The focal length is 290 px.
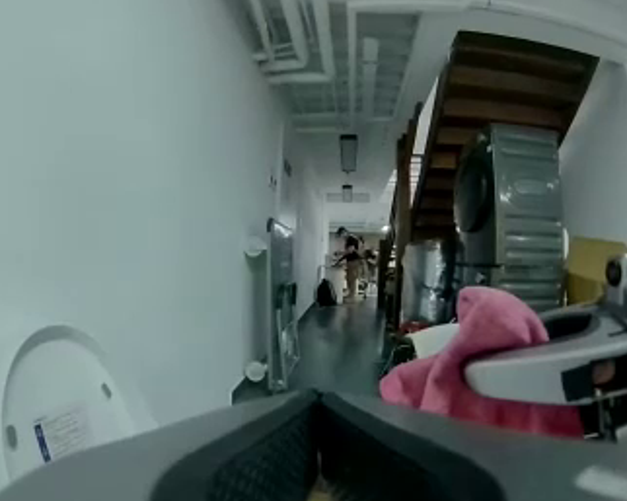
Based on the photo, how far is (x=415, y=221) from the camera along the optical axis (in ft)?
10.60

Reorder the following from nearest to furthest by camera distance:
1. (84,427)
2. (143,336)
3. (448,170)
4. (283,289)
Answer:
(84,427)
(143,336)
(283,289)
(448,170)

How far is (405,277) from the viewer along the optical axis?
269.4 centimetres

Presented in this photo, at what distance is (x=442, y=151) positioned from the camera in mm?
2521

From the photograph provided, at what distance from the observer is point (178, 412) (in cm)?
102.4

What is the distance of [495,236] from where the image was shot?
1506 millimetres

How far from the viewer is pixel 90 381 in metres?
0.56

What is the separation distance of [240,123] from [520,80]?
2.12 meters

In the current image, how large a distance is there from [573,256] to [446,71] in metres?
1.56

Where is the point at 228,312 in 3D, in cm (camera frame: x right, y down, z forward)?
(-46.6, 34.5, 156.6)

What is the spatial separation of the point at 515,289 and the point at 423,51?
173.8 cm

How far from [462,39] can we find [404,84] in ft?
2.29

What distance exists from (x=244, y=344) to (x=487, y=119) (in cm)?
250.5

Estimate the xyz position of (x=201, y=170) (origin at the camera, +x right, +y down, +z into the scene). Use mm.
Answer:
(-499, -357, 1237)

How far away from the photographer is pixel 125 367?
76.4 centimetres

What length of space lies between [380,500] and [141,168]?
101.4 cm

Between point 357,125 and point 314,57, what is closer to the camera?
point 314,57

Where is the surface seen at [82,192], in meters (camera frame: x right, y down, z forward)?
(-0.576, -0.146, 0.615)

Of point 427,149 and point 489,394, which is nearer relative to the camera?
point 489,394

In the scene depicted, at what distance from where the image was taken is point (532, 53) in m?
1.60

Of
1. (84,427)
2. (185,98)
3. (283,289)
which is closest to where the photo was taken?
(84,427)

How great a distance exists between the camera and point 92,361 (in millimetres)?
579

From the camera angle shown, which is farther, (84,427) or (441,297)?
(441,297)
